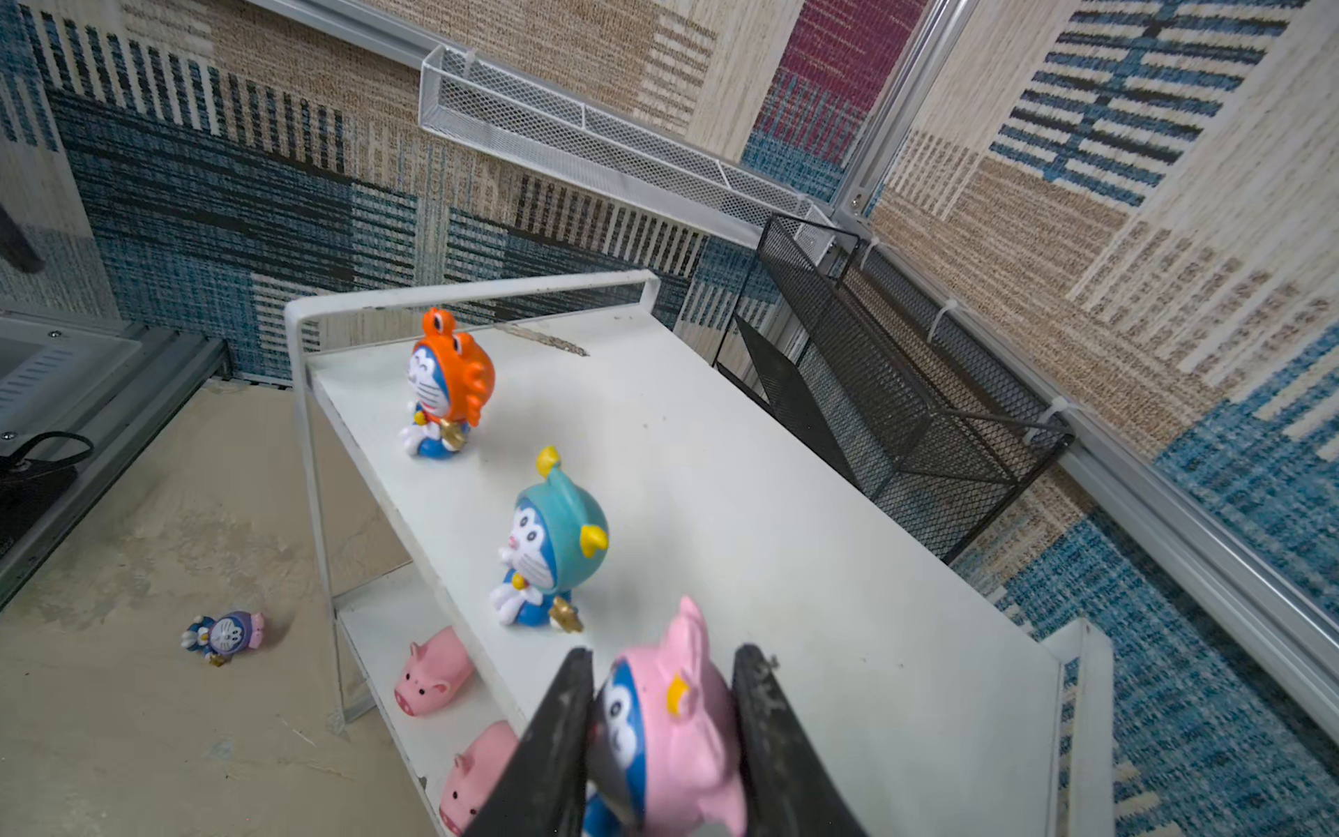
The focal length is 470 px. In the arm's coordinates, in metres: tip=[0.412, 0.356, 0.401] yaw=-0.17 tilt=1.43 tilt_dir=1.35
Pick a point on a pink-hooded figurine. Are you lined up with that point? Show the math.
Pink-hooded figurine: pixel (662, 754)
Going straight down, the gripper lands at: (657, 681)
Offset right in the picture ~ -0.003 m
Offset up in the picture ~ -0.017 m
Picture right, in the arm's axes = (cos(yaw), sin(yaw)) = (cos(-0.17), sin(-0.17)) = (0.986, -0.169)
Picture up, in the arm's axes = (-sin(yaw), cos(yaw)) = (0.169, 0.986)
Move = offset right * picture right + offset up * picture up = -0.003 * (0.986, -0.169) + (-0.017) * (0.169, 0.986) = (-0.006, -0.016) m
New position = tip + move = (0.412, 0.356) + (-0.006, -0.016) = (0.406, 0.340) m
Length of the move = sqrt((-0.006)**2 + (-0.016)**2) = 0.017 m
Lined up (within 0.02 m)? 0.017 < 0.02, so yes
